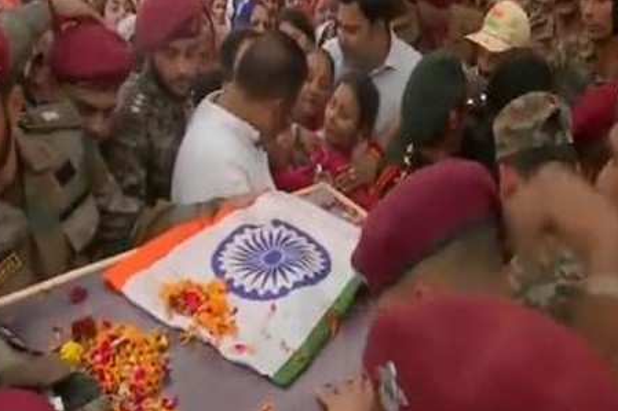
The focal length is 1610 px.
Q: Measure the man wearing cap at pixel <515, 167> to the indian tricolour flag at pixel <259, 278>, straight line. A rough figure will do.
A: Approximately 26 in.
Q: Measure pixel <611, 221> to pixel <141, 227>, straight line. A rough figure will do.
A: Approximately 55 in.
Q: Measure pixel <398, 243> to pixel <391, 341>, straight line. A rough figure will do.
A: Approximately 27 in.
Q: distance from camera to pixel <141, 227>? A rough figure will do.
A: Approximately 165 in.
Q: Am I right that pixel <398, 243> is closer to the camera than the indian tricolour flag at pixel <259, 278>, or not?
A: Yes.
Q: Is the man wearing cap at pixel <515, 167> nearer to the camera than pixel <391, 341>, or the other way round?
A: Pixel <391, 341>.
